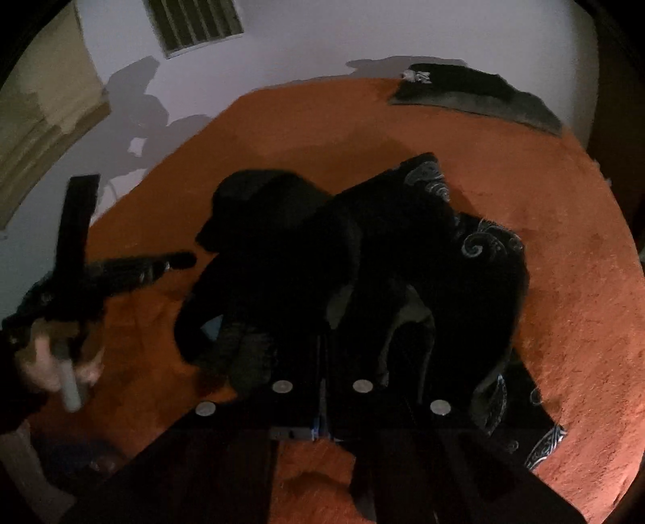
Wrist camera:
Q: Need the farther of the point at (x=117, y=306) and the point at (x=144, y=399) from the camera.
A: The point at (x=117, y=306)
Q: Depth to the point at (x=131, y=179), please.
A: 30.3 inches
Q: how far is it the point at (x=144, y=399) to the point at (x=265, y=152)
A: 20.1 inches
Q: Distance, the point at (x=438, y=189) to the point at (x=127, y=171)?
A: 43.3 inches
Q: please estimate depth for the point at (x=127, y=171)
A: 29.1 inches
Q: distance from camera to the point at (x=438, y=189)?
A: 11.1 inches
Q: If I drew a straight line from the point at (x=117, y=306) to the point at (x=131, y=179), how long would it be?
A: 30.2 inches
